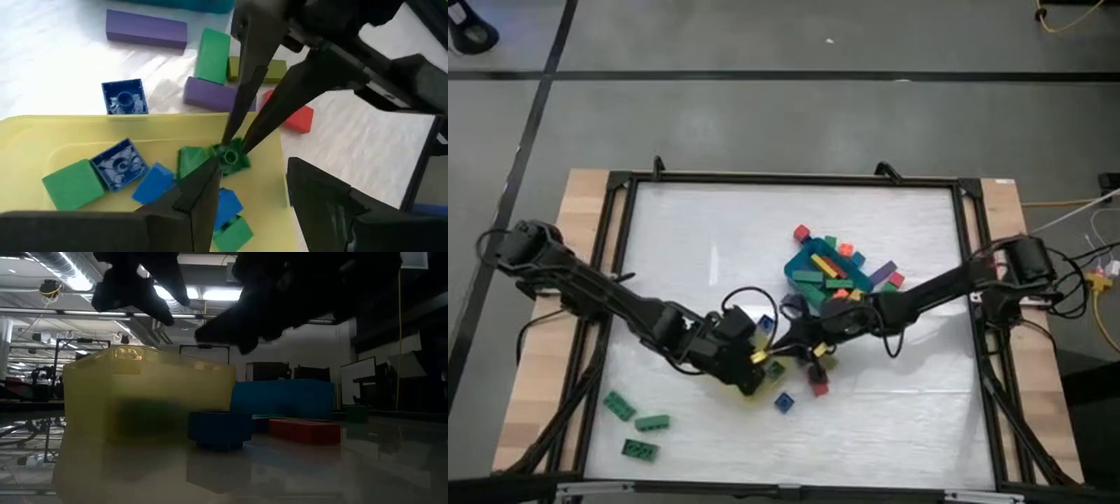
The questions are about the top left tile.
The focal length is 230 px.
the purple bar seen at column 145, row 28 estimated length = 7.4 cm
the green bar seen at column 211, row 56 real width = 3.2 cm
width (the purple bar seen at column 145, row 28) = 2.8 cm
measured depth of the studded green block seen at column 238, row 162 = 21.1 cm
